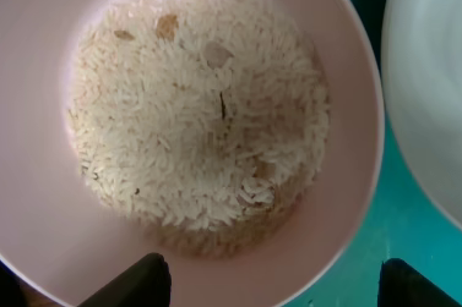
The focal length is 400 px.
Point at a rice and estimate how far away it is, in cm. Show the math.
Pixel: (199, 103)
Opposite edges: (83, 37), (312, 182)
Size in the image = sqrt((312 - 83)^2 + (182 - 37)^2) = 271 px
Actual size ≈ 9.2 cm
Depth = focal length * actual size / size in the image = 400 * 9.2 / 271 = 13.6 cm
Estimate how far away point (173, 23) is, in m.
0.132
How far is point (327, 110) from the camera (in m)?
0.131
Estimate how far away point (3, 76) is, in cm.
11.9
